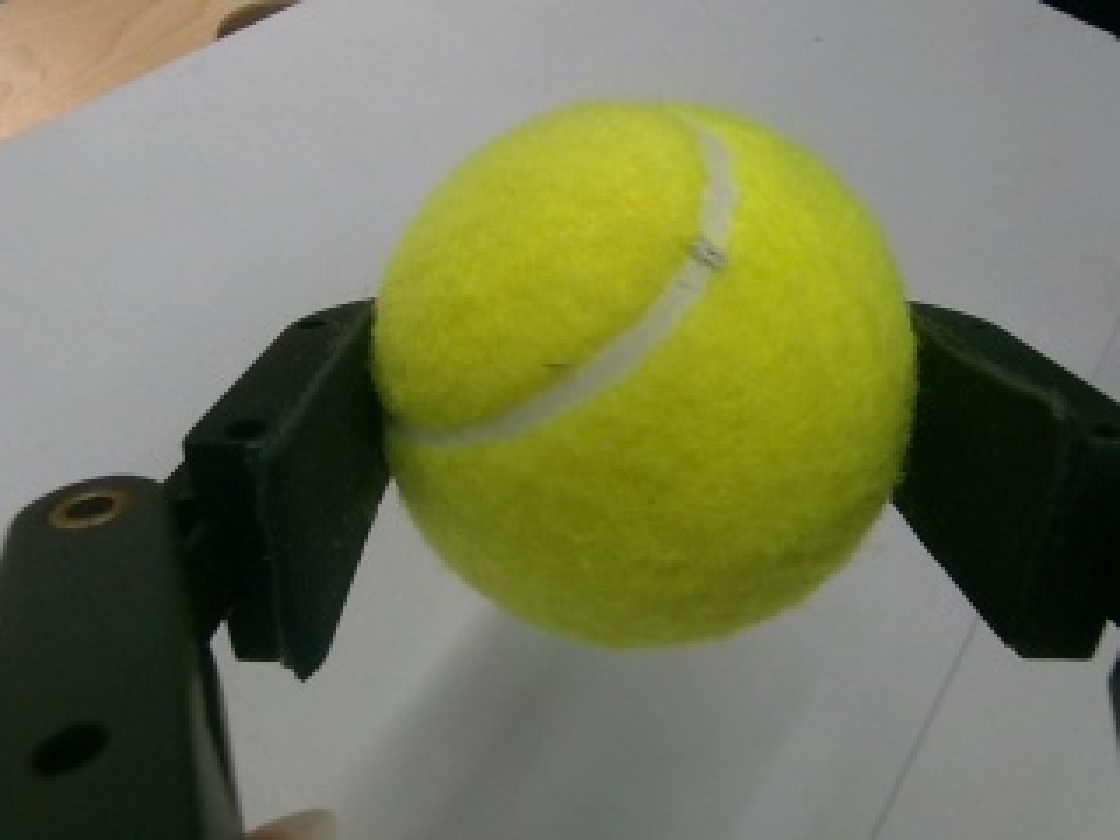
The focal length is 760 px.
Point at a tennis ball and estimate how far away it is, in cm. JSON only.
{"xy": [642, 337], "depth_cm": 7.8}
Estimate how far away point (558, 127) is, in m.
0.090
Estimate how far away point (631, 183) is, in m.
0.081
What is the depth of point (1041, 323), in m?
0.240
